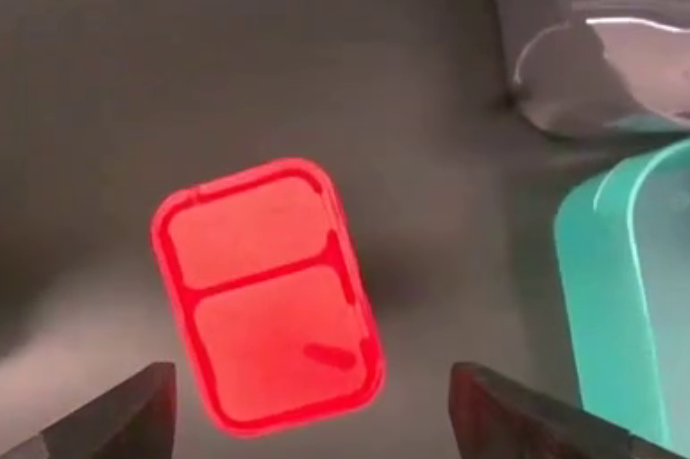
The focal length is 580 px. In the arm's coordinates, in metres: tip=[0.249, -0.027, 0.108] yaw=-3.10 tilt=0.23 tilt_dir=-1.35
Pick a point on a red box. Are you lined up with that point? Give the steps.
Red box: pixel (267, 297)
Where the gripper would land: (309, 343)
Offset right in the image ≈ -0.011 m
Offset up in the image ≈ 0.011 m
Image right, in the arm's axes = (cos(yaw), sin(yaw)) = (cos(-3.10), sin(-3.10)) = (-0.999, -0.042)
Image up, in the arm's axes = (-sin(yaw), cos(yaw)) = (0.042, -0.999)
Move = offset right · image right + offset up · image up = -0.011 · (-0.999, -0.042) + 0.011 · (0.042, -0.999) = (0.011, -0.011) m
Target = tip + move = (0.249, -0.027) + (0.011, -0.011) = (0.260, -0.038) m
Length of the move = √(0.011² + (-0.011)²) = 0.016 m
Lined up (within 0.02 m)? 0.016 < 0.02, so yes
